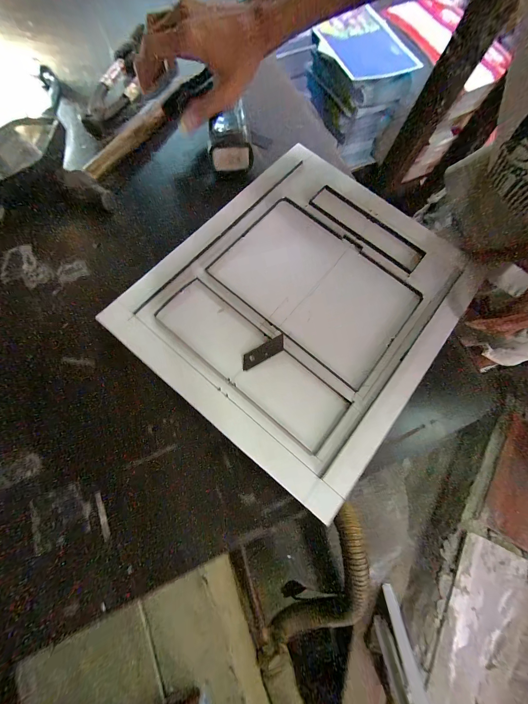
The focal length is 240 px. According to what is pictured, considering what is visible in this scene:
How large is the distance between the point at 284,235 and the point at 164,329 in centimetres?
19.0

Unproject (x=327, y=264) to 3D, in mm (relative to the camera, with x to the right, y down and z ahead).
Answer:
(79, -108, 296)

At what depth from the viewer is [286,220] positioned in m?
0.310

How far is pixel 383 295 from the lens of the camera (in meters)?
0.289

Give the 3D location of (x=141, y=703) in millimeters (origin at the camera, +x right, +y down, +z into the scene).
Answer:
(-168, 485, 328)

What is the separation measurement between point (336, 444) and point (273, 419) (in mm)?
68

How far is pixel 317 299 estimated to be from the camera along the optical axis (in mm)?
282

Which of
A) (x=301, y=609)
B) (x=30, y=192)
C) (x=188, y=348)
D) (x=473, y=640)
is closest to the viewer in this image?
(x=188, y=348)

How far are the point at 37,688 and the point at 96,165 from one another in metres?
0.703

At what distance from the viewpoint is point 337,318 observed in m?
0.279

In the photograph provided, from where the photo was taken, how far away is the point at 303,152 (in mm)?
340

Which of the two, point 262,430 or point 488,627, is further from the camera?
point 488,627

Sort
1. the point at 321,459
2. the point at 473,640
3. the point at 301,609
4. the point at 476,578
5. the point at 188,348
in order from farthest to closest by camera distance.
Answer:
the point at 476,578
the point at 473,640
the point at 301,609
the point at 188,348
the point at 321,459

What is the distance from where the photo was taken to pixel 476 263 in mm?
304

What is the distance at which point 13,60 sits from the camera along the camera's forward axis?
345 mm

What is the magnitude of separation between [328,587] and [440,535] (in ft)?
1.990

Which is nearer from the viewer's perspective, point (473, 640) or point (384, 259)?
point (384, 259)

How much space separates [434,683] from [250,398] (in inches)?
45.83

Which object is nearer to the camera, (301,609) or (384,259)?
(384,259)

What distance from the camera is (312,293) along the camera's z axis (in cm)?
28.3

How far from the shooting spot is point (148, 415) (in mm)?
416

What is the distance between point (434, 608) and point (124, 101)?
150.1cm

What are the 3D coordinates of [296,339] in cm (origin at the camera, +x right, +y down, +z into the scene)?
(3.6, -1.4, 26.4)
